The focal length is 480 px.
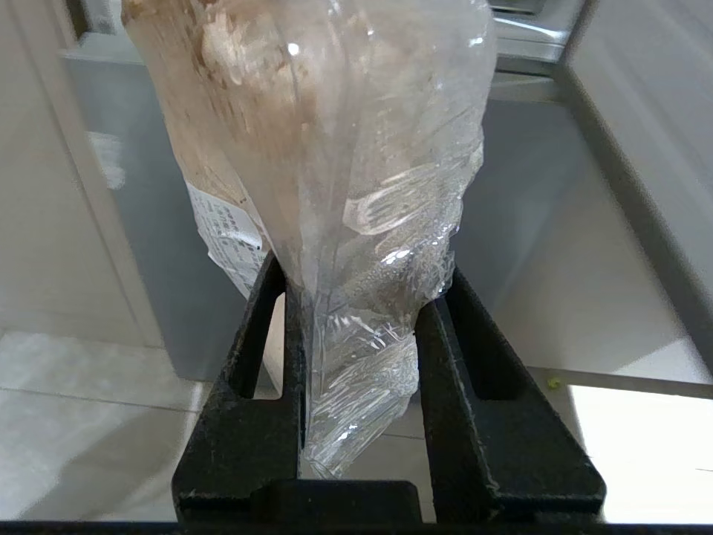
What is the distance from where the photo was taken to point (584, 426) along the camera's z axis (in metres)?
1.121

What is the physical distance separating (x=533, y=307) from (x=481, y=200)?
365mm

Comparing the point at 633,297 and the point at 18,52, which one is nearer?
the point at 18,52

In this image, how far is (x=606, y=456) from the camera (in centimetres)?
108.0

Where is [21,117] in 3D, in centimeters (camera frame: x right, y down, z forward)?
(-47.7, -21.5, 65.0)

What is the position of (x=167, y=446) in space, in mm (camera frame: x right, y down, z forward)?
(-393, 370, 974)

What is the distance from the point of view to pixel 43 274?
0.920 metres

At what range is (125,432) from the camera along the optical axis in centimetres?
98.1

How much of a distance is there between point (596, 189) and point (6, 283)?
3.588 feet

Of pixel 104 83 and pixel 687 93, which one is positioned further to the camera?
pixel 104 83

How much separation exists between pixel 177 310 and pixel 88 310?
11.85 inches

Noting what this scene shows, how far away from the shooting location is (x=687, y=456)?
110.2cm

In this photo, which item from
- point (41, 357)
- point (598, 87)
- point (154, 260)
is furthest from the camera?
point (41, 357)

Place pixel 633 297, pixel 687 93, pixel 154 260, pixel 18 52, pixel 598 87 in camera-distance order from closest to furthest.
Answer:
pixel 687 93 → pixel 598 87 → pixel 18 52 → pixel 154 260 → pixel 633 297

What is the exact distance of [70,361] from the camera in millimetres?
1062

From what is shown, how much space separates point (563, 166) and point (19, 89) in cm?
71.4

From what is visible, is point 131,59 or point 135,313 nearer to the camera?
point 131,59

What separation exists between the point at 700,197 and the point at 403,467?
0.826 m

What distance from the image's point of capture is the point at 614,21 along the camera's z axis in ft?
1.381

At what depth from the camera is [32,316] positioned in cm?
103.5

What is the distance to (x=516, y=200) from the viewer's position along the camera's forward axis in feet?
2.097

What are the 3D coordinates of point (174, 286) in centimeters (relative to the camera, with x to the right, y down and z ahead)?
(-31.1, 3.1, 80.0)

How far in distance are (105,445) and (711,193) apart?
3.483ft
